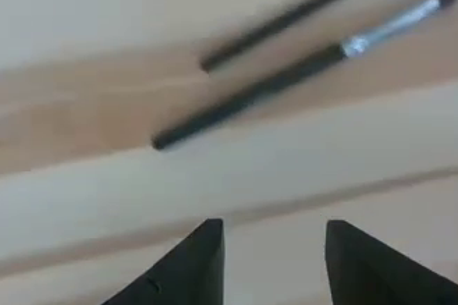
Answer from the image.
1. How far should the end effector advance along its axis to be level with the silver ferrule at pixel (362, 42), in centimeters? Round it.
8 centimeters
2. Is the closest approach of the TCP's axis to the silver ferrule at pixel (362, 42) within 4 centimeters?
No
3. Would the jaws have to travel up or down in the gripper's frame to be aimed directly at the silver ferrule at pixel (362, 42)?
Up
